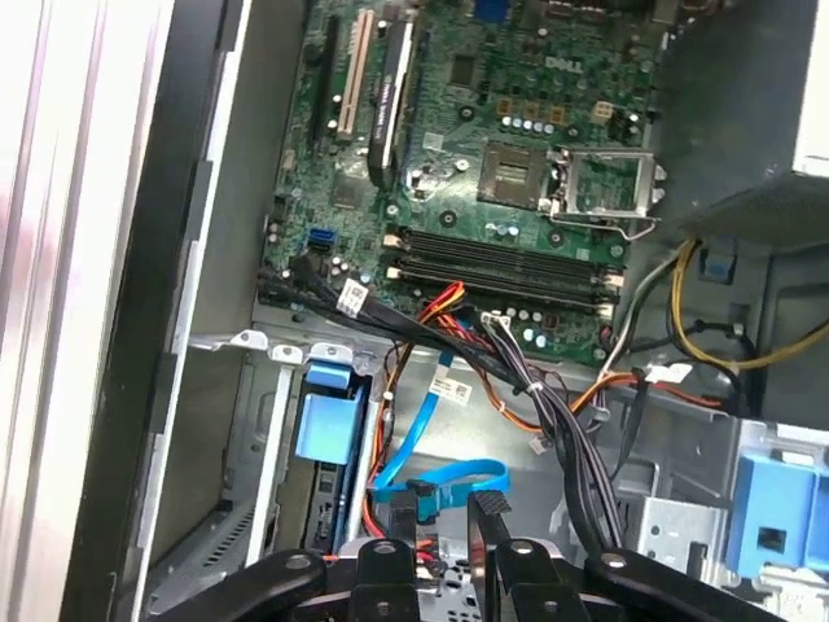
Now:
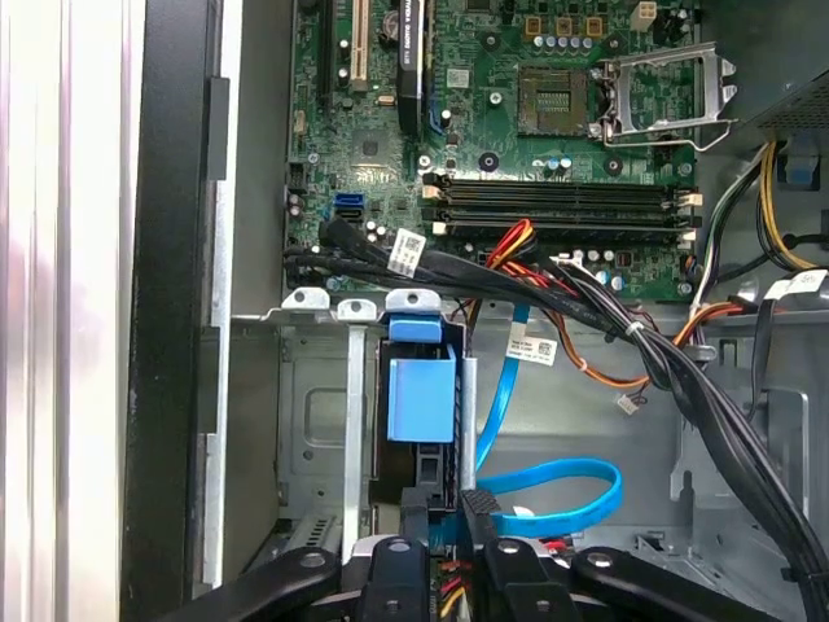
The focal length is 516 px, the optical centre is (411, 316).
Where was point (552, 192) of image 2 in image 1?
[498, 254]
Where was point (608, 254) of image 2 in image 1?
[536, 316]
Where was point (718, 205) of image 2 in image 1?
[640, 286]
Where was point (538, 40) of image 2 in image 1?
[506, 120]
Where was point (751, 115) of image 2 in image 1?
[672, 218]
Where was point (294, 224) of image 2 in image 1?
[271, 248]
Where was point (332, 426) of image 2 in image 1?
hidden
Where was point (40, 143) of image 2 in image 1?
[61, 140]
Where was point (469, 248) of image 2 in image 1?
[417, 293]
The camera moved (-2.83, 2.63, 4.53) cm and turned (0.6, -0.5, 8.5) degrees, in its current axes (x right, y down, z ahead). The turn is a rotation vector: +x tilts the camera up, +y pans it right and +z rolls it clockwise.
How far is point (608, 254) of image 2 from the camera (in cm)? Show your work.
Match in image 1: (536, 316)
Lens distortion: small
Corrected for the turn = (536, 316) rotated by (-0.6, 0.5, -8.5) degrees = (540, 303)
Parallax in x = 540 - 608 = -68 px
Pixels from centre = 540 - 411 = 129 px
Depth = (focal length × move right - pixels from centre × move ahead) / parallax = (516 × (-2.83) - 129 × 4.53) / (-68) = (-1460.28 - 584.37) / (-68) = -2044.65 / (-68) = 30.1 cm
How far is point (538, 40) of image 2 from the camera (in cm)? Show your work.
Match in image 1: (506, 120)
Lens distortion: small
Corrected for the turn = (506, 120) rotated by (-0.6, 0.5, -8.5) degrees = (481, 114)
Parallax in y = 114 - 40 = 74 px
Pixels from centre = 114 - 316 = -202 px
Depth = (focal length × move down - pixels from centre × move ahead) / parallax = (516 × 2.63 - (-202) × 4.53) / 74 = (1357.08 - (-915.06)) / 74 = 2272.14 / 74 = 30.7 cm
